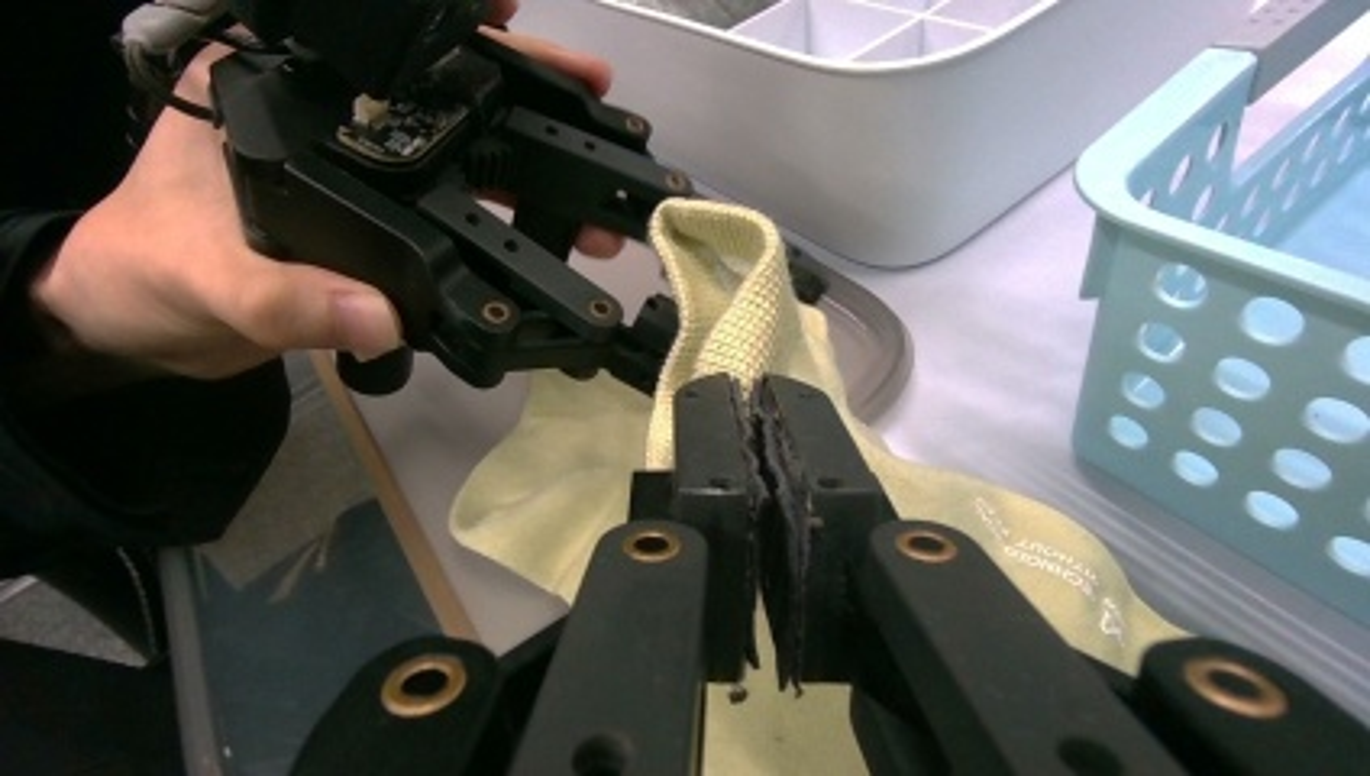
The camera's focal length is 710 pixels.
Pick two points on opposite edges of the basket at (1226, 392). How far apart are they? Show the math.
Real size ≈ 11.0 cm
Opposite edges: (1221, 50), (1221, 541)
Apparent size = 541 - 50 = 491 px
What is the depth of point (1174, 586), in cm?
16.0
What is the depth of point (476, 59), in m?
0.18
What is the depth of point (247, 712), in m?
0.19
